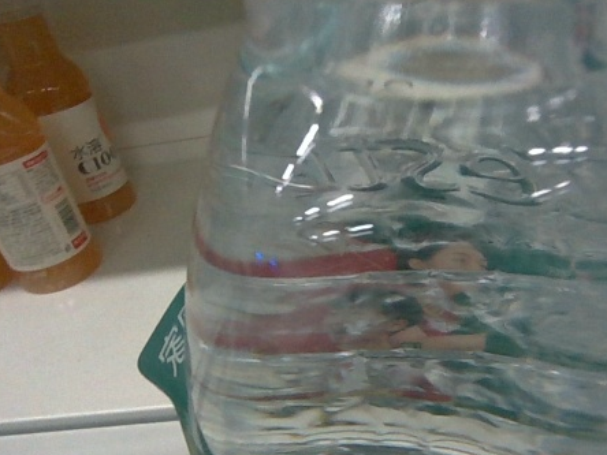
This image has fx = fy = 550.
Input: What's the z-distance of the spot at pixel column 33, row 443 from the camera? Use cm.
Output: 32.1 centimetres
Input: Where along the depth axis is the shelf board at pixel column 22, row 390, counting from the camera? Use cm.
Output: 34.6 centimetres
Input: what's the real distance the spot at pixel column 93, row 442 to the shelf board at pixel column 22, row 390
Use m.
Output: 0.066 metres
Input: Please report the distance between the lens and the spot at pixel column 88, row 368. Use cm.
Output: 35.3 centimetres
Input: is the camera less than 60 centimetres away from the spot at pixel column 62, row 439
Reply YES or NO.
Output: YES
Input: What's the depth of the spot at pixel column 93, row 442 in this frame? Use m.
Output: 0.315 metres
